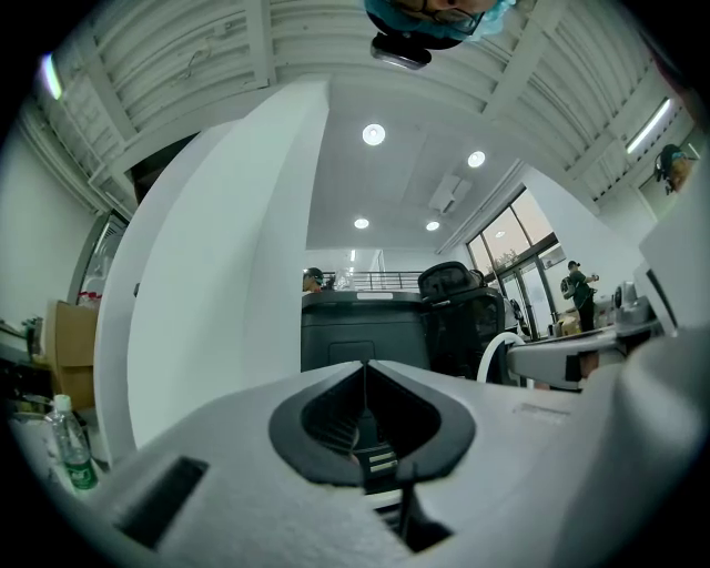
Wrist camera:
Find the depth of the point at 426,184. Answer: 4558 mm
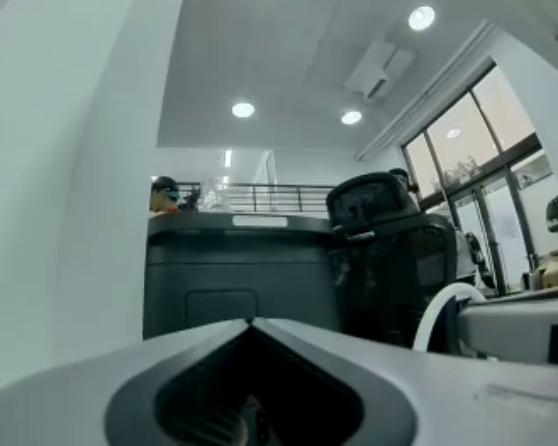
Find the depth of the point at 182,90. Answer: 4803 mm
